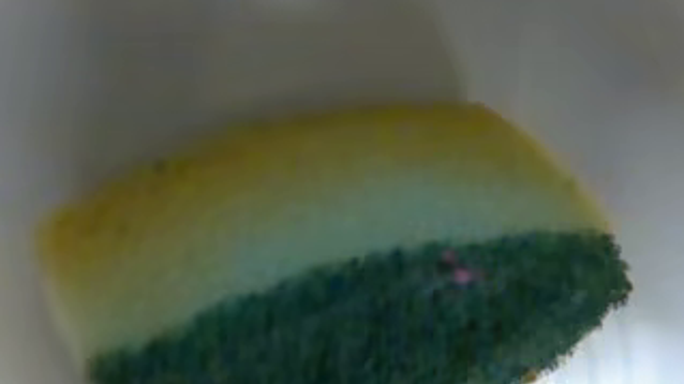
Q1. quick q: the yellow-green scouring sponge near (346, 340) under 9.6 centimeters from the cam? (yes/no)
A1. yes

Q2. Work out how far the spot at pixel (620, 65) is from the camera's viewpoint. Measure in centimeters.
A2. 9.8 centimeters

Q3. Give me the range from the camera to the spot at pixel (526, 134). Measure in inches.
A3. 3.7 inches

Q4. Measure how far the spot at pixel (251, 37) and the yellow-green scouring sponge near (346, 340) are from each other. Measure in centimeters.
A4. 3.6 centimeters

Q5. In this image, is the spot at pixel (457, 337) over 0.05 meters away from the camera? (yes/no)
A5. yes

